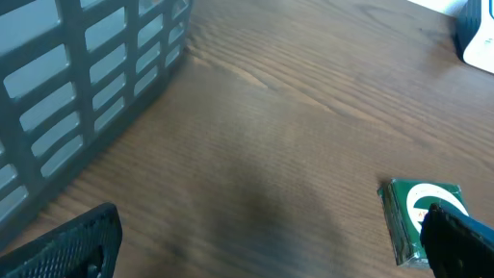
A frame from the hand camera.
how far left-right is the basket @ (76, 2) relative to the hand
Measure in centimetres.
7.4 cm left.
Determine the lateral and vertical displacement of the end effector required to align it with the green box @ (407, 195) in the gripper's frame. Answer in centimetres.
10.9 cm right, then 9.7 cm down.
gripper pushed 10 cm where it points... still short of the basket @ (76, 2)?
No.
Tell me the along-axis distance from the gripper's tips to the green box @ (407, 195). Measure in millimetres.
About 121 mm.
